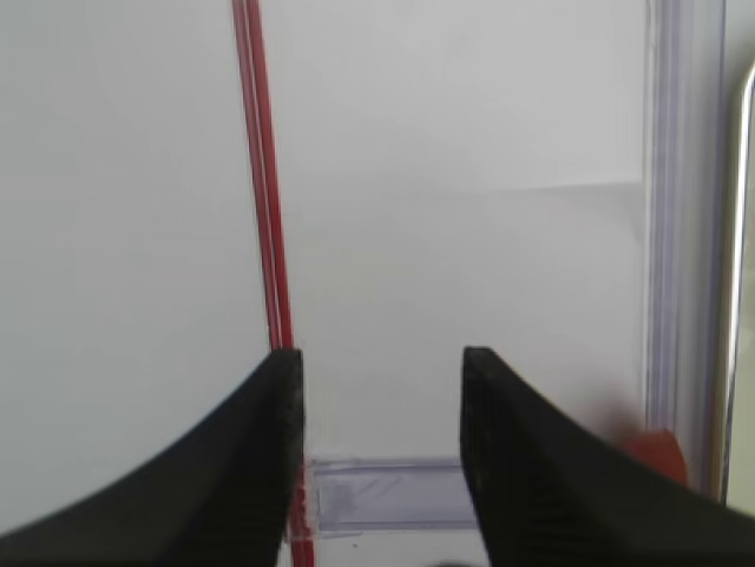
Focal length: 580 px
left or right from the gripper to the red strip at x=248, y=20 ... left
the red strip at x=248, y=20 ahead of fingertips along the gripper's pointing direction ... 6.0 inches
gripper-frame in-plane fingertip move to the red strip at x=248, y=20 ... left by 2.1 inches, up by 2.9 inches
